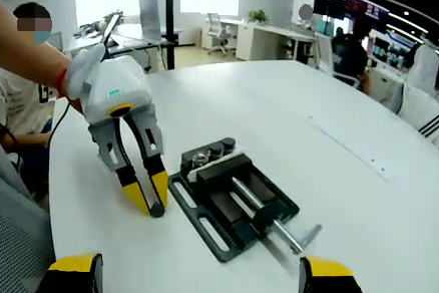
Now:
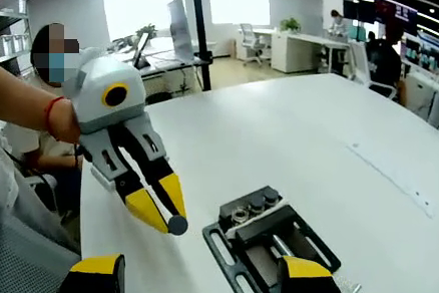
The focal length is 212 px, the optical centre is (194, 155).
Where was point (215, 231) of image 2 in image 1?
[178, 179]
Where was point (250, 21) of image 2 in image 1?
[217, 11]
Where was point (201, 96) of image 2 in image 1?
[166, 74]
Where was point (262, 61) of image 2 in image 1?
[226, 51]
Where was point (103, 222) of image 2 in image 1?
[73, 178]
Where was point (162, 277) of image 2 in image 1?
[130, 222]
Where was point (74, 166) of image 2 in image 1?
[43, 143]
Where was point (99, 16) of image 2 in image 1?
[69, 0]
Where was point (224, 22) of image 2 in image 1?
[191, 11]
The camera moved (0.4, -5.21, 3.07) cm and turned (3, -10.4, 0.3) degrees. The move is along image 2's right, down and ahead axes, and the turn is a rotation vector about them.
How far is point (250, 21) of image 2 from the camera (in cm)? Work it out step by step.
Match in image 1: (217, 11)
Lens distortion: too large to triangulate
Depth ≈ 409.7 cm
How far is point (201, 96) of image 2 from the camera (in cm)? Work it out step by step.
Match in image 1: (166, 74)
Lens distortion: too large to triangulate
Depth ≈ 70.1 cm
